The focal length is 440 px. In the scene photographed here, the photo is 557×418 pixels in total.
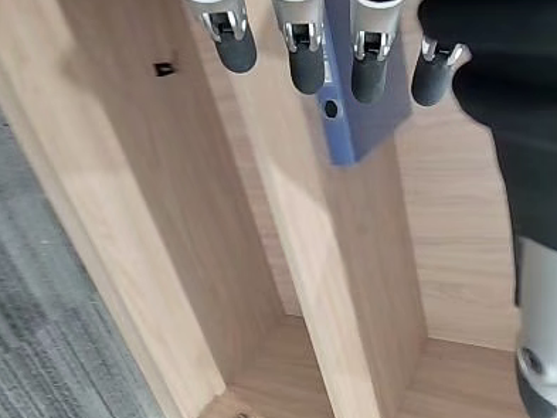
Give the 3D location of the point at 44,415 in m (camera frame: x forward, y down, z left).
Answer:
(0.751, 0.320, 0.357)

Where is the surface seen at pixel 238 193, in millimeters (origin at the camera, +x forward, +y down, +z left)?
(963, -34, 82)

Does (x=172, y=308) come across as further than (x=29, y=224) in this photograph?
Yes

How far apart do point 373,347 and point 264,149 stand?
0.391 m

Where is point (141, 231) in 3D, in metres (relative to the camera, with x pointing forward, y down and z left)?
(0.793, 0.038, 0.229)

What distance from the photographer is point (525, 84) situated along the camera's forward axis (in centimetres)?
5.6

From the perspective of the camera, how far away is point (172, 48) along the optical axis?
82.0cm

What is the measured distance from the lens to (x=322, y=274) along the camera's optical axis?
54.7 centimetres

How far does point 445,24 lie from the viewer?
5.9 centimetres

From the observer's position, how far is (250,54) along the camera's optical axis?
0.563ft

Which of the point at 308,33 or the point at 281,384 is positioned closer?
the point at 308,33

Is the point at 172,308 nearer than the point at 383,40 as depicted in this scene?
No

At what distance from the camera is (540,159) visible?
59mm

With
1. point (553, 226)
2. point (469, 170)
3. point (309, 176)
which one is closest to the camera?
point (553, 226)

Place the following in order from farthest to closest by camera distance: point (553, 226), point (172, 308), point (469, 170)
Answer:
point (172, 308), point (469, 170), point (553, 226)

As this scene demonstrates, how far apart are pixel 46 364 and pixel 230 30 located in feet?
2.462

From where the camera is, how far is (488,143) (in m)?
0.646

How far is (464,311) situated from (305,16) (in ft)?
2.670

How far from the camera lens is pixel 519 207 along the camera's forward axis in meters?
0.067

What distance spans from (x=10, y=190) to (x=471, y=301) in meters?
0.787

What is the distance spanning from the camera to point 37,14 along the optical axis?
659 mm

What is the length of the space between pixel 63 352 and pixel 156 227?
0.789 feet

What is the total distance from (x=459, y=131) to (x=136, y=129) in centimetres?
52.6
